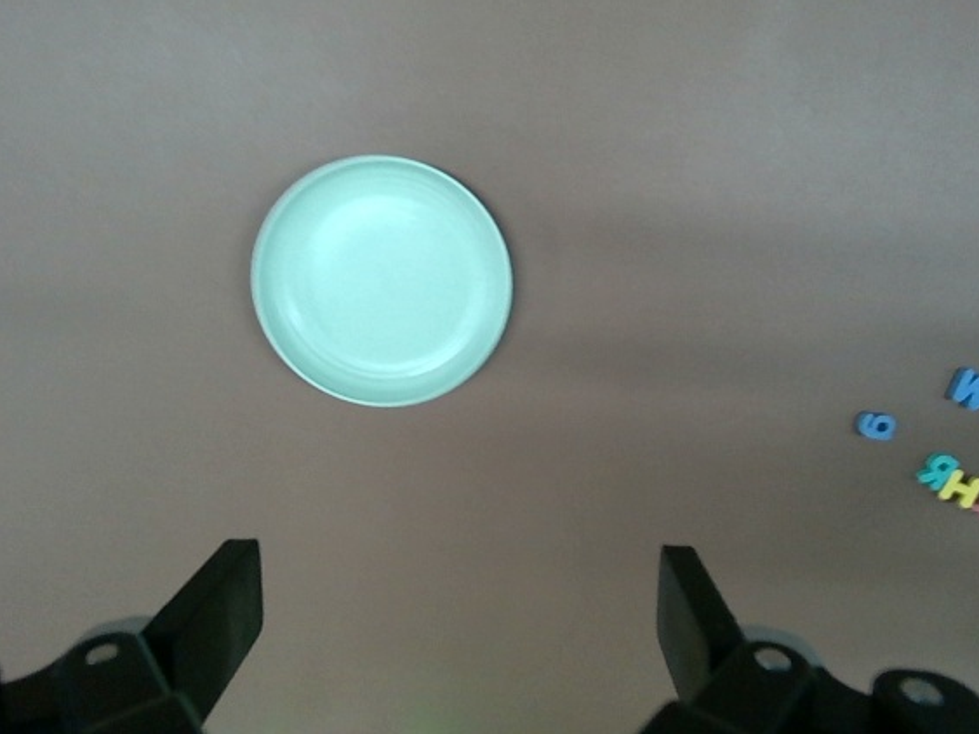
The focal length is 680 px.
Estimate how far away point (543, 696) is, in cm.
66.9
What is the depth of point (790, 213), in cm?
57.1
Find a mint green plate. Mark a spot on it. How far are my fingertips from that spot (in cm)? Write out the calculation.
Where the fingertips would meet: pixel (462, 578), depth ~ 16.4 cm
Mint green plate: pixel (381, 280), depth ~ 55.0 cm
Forward = object depth - fingertip depth = 55.0 - 16.4 = 38.6 cm
Right of the fingertips ~ -9.0 cm
Down from the fingertips ~ -9.7 cm
Total distance = sqrt(forward**2 + right**2 + down**2) = sqrt(38.6**2 + (-9.0)**2 + (-9.7)**2) = 40.8 cm
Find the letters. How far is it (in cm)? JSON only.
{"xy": [972, 491], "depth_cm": 64.5}
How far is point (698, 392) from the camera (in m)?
0.603
